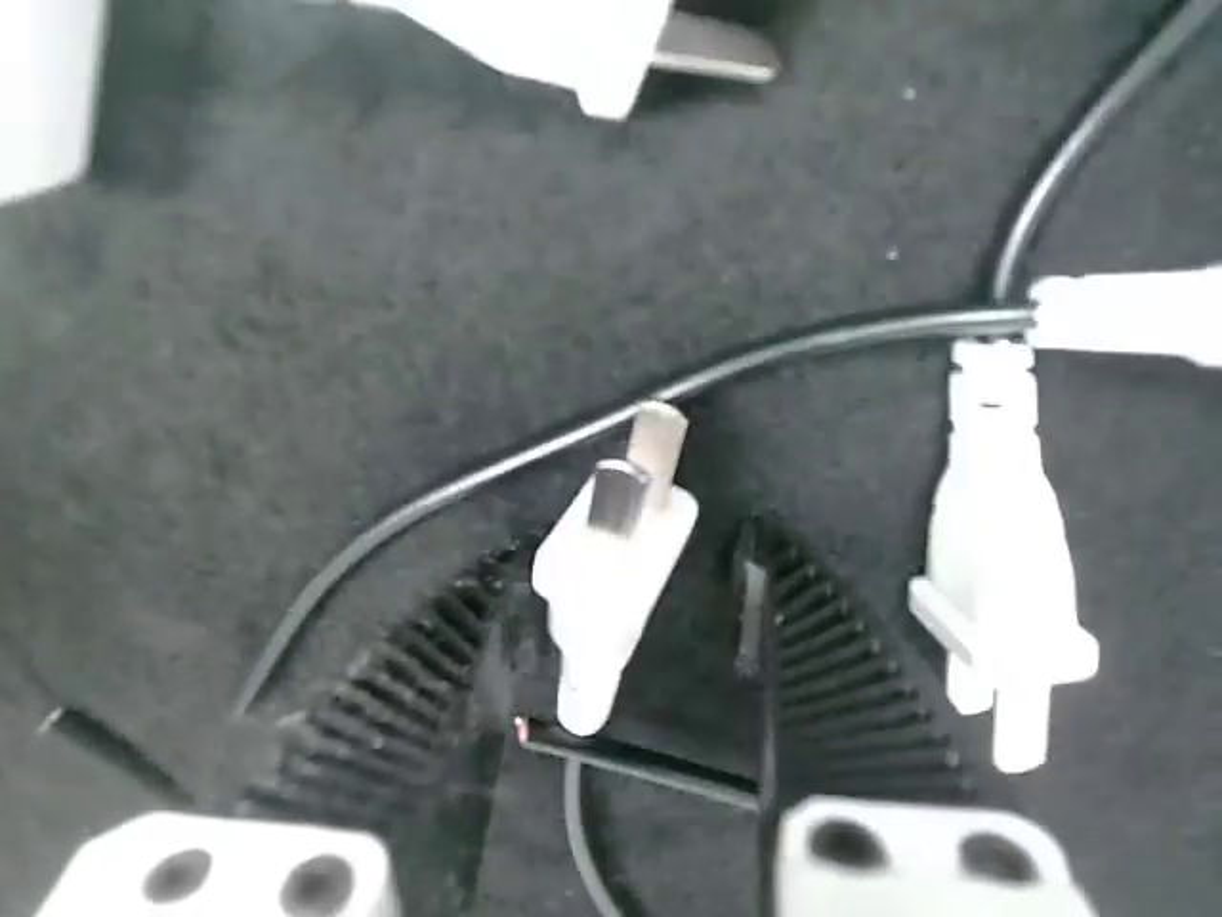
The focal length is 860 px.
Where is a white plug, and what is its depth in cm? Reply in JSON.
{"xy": [995, 597], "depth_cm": 10.9}
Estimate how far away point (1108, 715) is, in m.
0.14
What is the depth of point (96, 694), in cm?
14.7
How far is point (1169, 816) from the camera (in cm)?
14.6
